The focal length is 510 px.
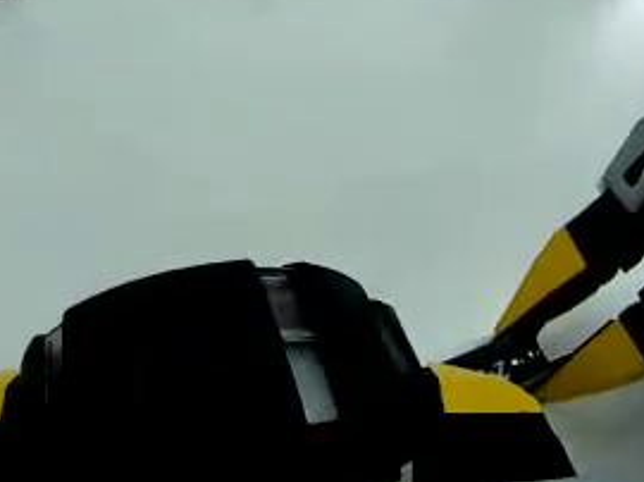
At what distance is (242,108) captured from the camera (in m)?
0.270

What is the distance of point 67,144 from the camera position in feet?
0.724

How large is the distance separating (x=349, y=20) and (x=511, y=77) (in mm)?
145

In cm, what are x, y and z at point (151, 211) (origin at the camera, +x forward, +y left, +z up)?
(20.8, 7.3, 1.2)

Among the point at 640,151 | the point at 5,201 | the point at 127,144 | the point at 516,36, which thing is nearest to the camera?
the point at 640,151

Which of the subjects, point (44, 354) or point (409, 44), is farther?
point (409, 44)

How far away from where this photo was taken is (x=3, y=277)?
6.55 inches

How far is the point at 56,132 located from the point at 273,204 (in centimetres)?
11.6

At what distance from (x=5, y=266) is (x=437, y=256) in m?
0.185

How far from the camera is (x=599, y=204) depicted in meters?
0.169

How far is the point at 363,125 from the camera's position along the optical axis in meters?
0.285

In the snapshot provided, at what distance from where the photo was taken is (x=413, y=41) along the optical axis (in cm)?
38.6

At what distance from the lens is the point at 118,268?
0.607 feet

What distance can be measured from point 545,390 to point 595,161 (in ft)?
0.727

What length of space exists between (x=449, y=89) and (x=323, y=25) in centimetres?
11.2

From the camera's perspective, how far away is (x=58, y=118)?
231 millimetres

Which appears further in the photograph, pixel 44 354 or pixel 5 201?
pixel 5 201

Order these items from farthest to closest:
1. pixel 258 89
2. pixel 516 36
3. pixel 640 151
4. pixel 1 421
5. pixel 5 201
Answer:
pixel 516 36, pixel 258 89, pixel 5 201, pixel 640 151, pixel 1 421

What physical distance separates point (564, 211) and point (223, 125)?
0.664ft

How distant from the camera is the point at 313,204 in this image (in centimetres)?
23.4

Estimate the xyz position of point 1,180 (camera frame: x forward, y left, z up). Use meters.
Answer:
(0.195, 0.145, 0.023)

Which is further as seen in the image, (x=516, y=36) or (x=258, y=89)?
(x=516, y=36)

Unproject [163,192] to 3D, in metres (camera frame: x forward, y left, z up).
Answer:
(0.217, 0.071, 0.021)
